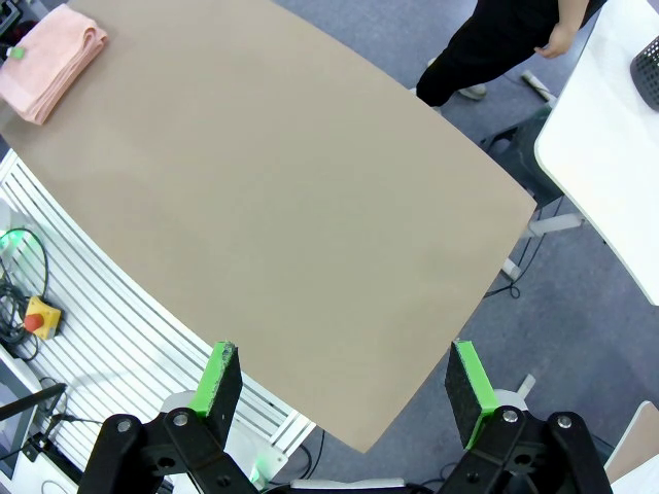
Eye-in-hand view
Prompt: Can you tell how far the spot at pixel <155, 195> is from the camera (mm)? No need to be exact.
Response: 613 mm

Prompt: Next, the distance between the spot at pixel <414, 425> and the spot at pixel <589, 146>. In mm, please. No need to be exact.
Response: 1370 mm

Prompt: which is deeper the spot at pixel <565, 128> or the spot at pixel <414, 425>
Response: the spot at pixel <414, 425>

Prompt: dist the spot at pixel <401, 164> to the spot at pixel <279, 388> (mm)? No need to be exact.
Response: 455 mm

Prompt: Which is at less depth: the spot at pixel <279, 388> or the spot at pixel <589, 146>?
Response: the spot at pixel <279, 388>

Prompt: What is the depth value of the spot at pixel <401, 164> (mm)? No need to be exact.
Response: 662 mm

